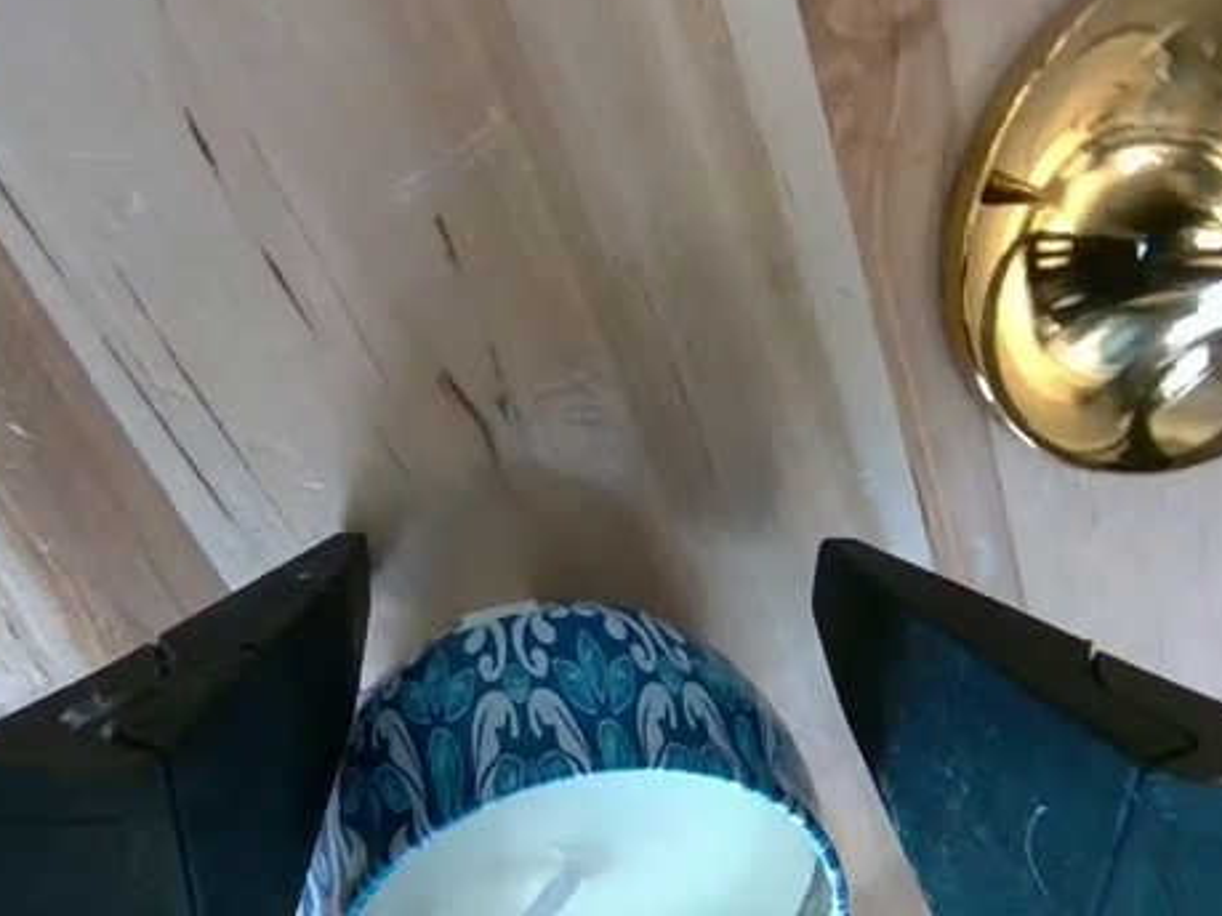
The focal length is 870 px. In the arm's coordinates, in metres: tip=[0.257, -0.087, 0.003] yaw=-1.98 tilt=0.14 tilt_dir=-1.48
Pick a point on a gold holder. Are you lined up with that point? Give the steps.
Gold holder: at (1159, 227)
Where the gripper would land: (601, 595)
Gap right in the picture ~ 0.061 m
Gap up in the picture ~ 0.045 m
Picture right, in the arm's axes = (cos(yaw), sin(yaw)) = (cos(-1.98), sin(-1.98)) = (-0.398, -0.917)
Picture up, in the arm's axes = (-sin(yaw), cos(yaw)) = (0.917, -0.398)
Move = gap right * picture right + gap up * picture up = 0.061 * (-0.398, -0.917) + 0.045 * (0.917, -0.398) = (0.017, -0.074) m
Target = tip + move = (0.257, -0.087) + (0.017, -0.074) = (0.274, -0.161) m
Length of the move = sqrt(0.017**2 + (-0.074)**2) = 0.076 m
Lined up (within 0.02 m)? 0.076 >= 0.02, so no
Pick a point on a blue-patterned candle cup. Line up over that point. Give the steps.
Blue-patterned candle cup: at (531, 797)
Where the gripper would land: (601, 595)
Gap right in the picture ~ -0.013 m
Gap up in the picture ~ -0.010 m
Picture right, in the arm's axes = (cos(yaw), sin(yaw)) = (cos(-1.98), sin(-1.98)) = (-0.398, -0.917)
Picture up, in the arm's axes = (-sin(yaw), cos(yaw)) = (0.917, -0.398)
Move = gap right * picture right + gap up * picture up = -0.013 * (-0.398, -0.917) + (-0.010) * (0.917, -0.398) = (-0.004, 0.016) m
Target = tip + move = (0.257, -0.087) + (-0.004, 0.016) = (0.253, -0.071) m
Length of the move = sqrt((-0.004)**2 + 0.016**2) = 0.016 m
Lined up before the move (within 0.02 m)? 0.016 < 0.02, so yes
